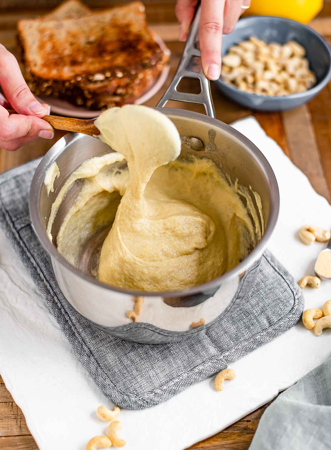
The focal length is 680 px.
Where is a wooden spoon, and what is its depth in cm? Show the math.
Location: (70, 123)
Edges: (7, 110), (99, 131)
Size in the image = sqrt((99 - 7)^2 + (131 - 110)^2) = 94 px
Physical size ≈ 6.5 cm
Depth = focal length * physical size / size in the image = 680 * 6.5 / 94 = 47.0 cm
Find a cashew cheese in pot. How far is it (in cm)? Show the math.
Location: (155, 207)
Edges: (74, 171), (247, 252)
Size in the image = sqrt((247 - 74)^2 + (252 - 171)^2) = 191 px
Physical size ≈ 14.1 cm
Depth = focal length * physical size / size in the image = 680 * 14.1 / 191 = 50.2 cm
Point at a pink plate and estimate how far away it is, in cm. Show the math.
Location: (89, 114)
Edges: (53, 113), (169, 69)
Size in the image = sqrt((169 - 53)^2 + (113 - 69)^2) = 124 px
Physical size ≈ 11.5 cm
Depth = focal length * physical size / size in the image = 680 * 11.5 / 124 = 63.1 cm
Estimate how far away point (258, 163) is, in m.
0.458
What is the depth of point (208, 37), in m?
0.499
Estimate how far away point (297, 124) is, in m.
0.648
